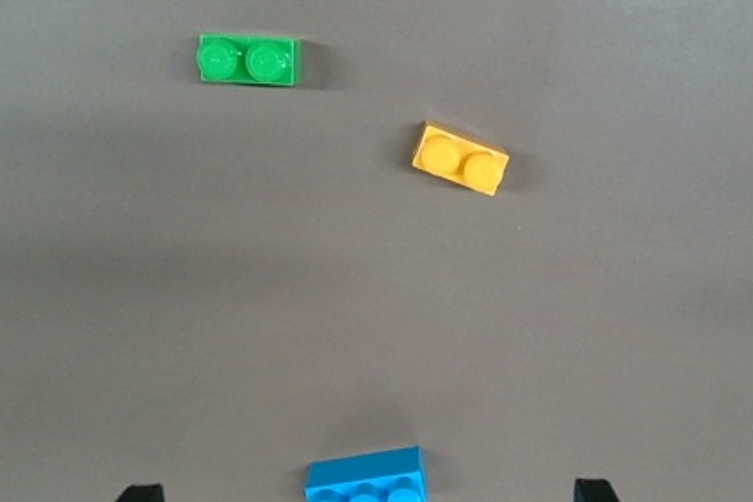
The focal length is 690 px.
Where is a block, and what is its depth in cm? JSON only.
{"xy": [365, 485], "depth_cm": 55.0}
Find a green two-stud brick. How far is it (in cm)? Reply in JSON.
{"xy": [230, 57], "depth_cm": 44.9}
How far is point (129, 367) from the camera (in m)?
0.56
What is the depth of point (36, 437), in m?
0.57
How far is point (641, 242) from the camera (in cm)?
54.4
